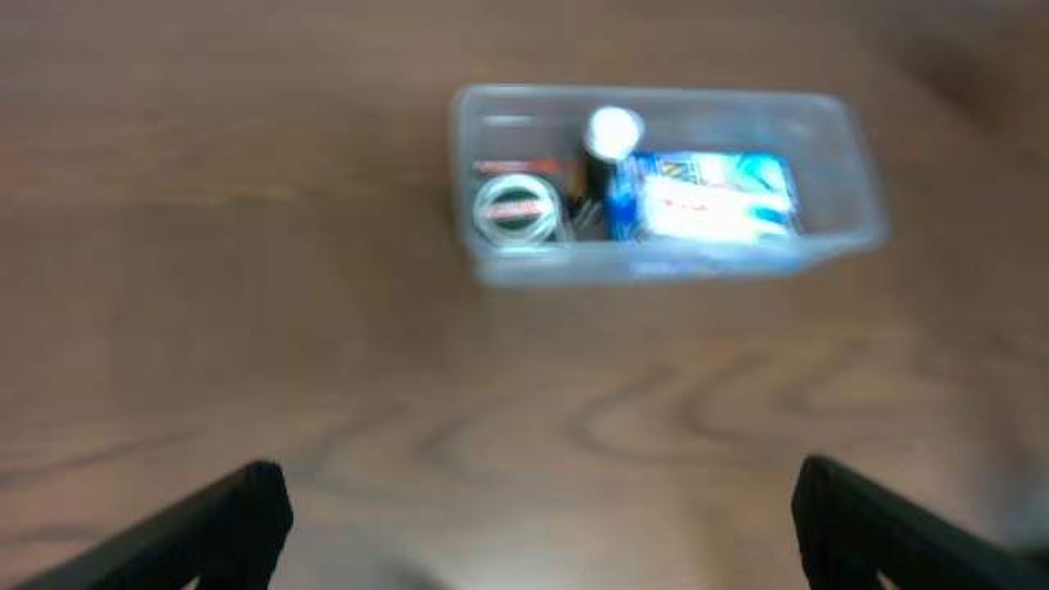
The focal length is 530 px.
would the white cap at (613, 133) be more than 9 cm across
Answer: No.
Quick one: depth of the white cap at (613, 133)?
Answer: 36.8 cm.
